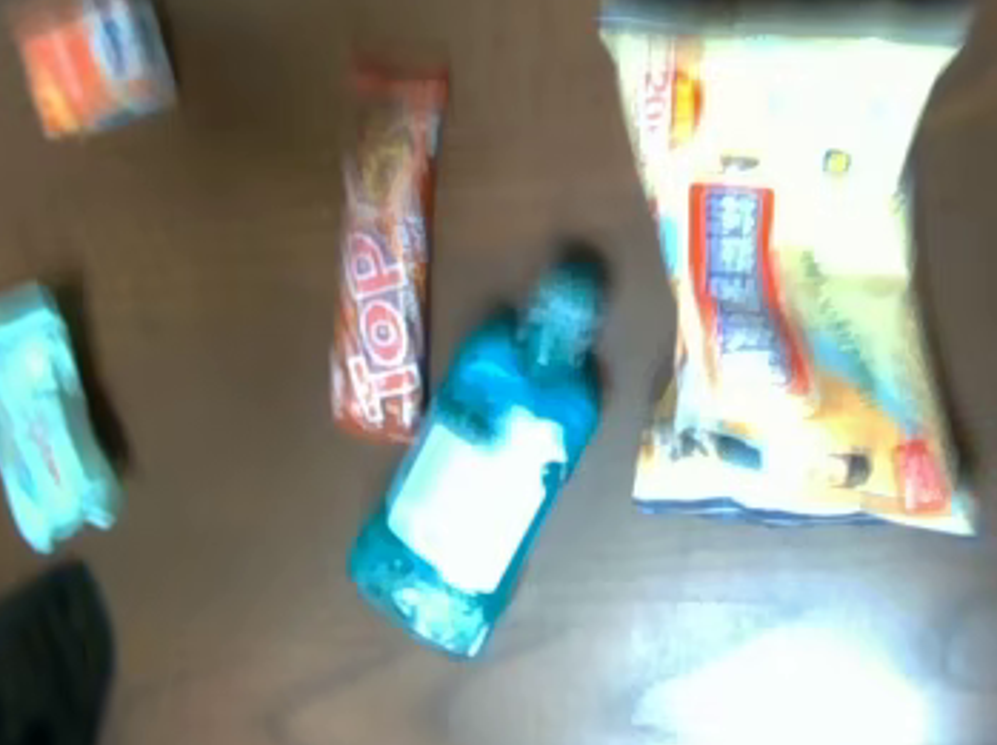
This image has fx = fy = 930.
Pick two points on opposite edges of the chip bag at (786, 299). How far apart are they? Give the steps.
Actual size ≈ 21.8 cm
Edges: (785, 0), (788, 520)
Apparent size = √((788 − 785)² + (520 − 0)²) = 520 px
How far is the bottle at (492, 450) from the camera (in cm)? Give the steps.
Actual size ≈ 18.3 cm
Edges: (405, 626), (587, 261)
Apparent size = √((587 − 405)² + (626 − 261)²) = 408 px
Distance = focal length × actual size / apparent size = 930 × 18.3 / 408 = 41.7 cm
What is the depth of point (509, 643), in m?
0.444
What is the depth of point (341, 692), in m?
0.474
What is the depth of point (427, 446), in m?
0.413
